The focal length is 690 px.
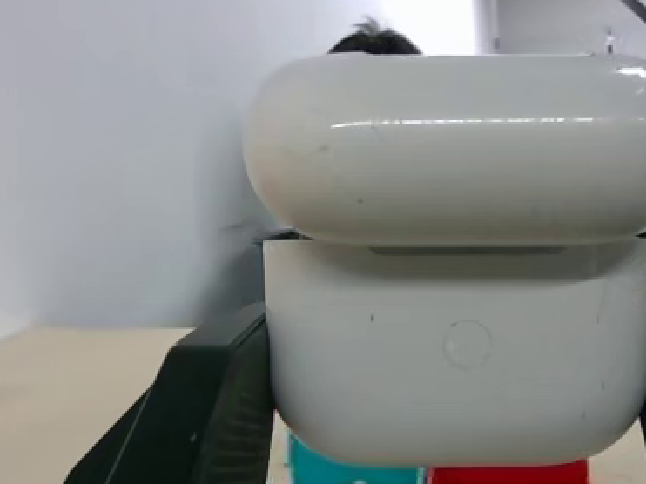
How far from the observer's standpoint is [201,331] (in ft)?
0.295

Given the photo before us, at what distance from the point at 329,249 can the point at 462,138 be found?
0.022 m

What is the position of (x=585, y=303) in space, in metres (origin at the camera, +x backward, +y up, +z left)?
(-0.079, -0.007, -0.032)

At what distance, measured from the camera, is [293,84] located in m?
0.077

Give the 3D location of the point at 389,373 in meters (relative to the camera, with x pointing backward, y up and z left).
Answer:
(-0.085, -0.016, -0.008)

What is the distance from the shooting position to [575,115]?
70 millimetres

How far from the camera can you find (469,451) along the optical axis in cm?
8.5

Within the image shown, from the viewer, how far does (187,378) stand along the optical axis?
78mm

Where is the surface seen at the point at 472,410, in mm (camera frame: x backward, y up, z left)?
(-83, -21, -19)

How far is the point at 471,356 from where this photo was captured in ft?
0.270

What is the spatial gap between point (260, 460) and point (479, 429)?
29 mm

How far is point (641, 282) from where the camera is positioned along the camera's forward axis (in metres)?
0.081

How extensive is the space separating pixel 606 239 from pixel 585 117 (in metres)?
0.015

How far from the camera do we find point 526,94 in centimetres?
7.2

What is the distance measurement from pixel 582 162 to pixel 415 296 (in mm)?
26

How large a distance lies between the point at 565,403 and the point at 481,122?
0.036 metres

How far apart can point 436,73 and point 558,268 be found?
27 mm

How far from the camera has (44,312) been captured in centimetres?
89.9
